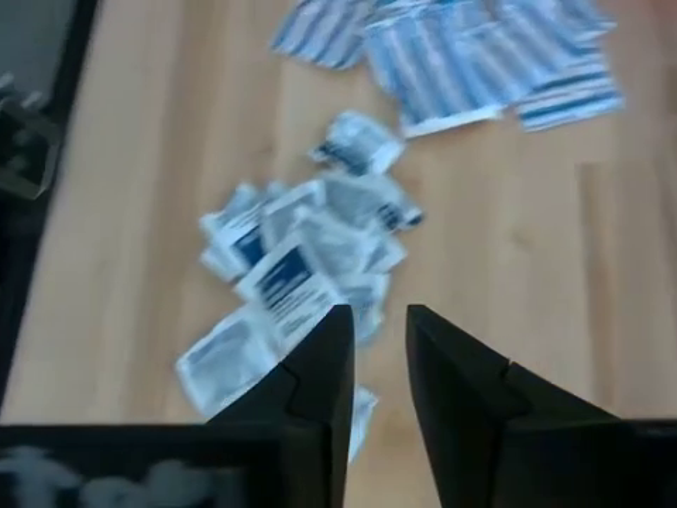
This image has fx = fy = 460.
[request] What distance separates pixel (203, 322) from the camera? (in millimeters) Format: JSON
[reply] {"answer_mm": 257}
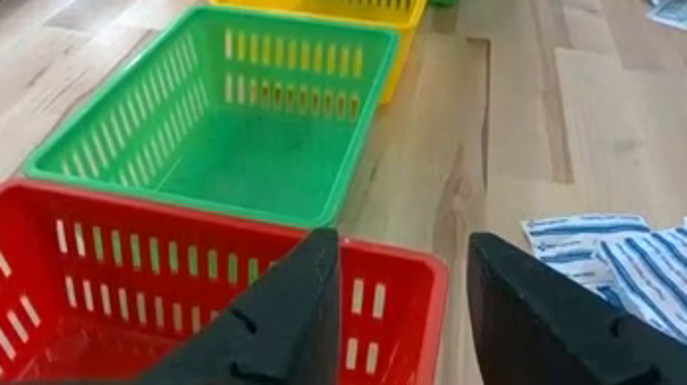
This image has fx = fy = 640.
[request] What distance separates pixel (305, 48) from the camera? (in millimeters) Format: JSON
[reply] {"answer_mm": 348}
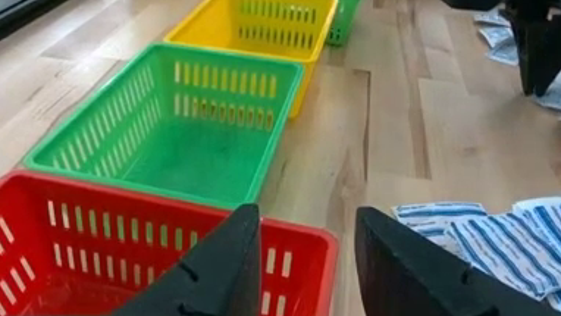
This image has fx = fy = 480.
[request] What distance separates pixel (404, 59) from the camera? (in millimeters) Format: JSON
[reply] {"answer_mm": 503}
